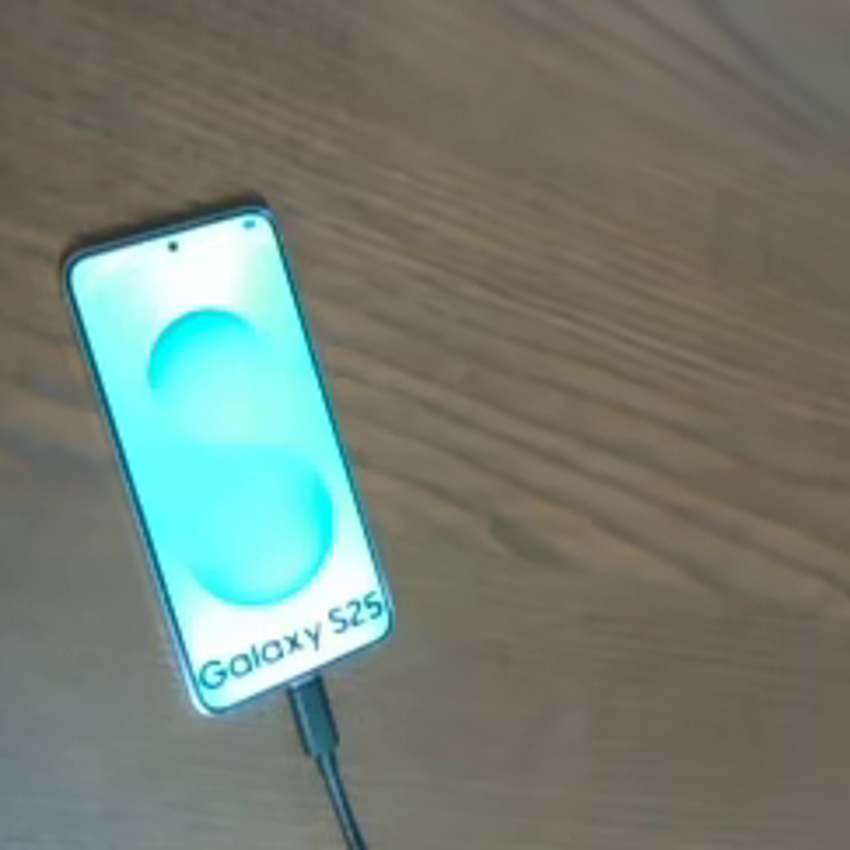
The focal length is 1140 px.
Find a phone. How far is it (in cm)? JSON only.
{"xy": [183, 295], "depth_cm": 34.9}
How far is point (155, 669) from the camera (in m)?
0.345
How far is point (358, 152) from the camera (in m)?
0.389
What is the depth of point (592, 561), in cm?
42.1
